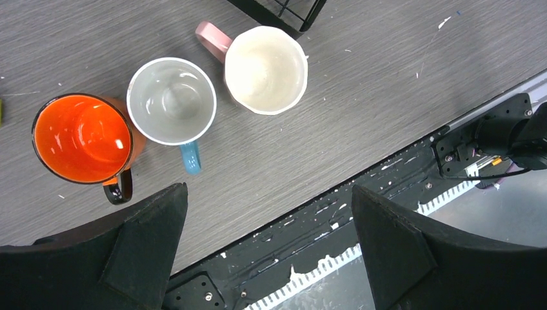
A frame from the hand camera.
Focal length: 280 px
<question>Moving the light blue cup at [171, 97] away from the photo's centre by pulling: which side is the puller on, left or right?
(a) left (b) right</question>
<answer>a</answer>
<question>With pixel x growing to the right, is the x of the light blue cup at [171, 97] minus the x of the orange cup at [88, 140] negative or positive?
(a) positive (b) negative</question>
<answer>a</answer>
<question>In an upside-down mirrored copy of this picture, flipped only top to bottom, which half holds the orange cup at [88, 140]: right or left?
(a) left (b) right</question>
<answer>a</answer>
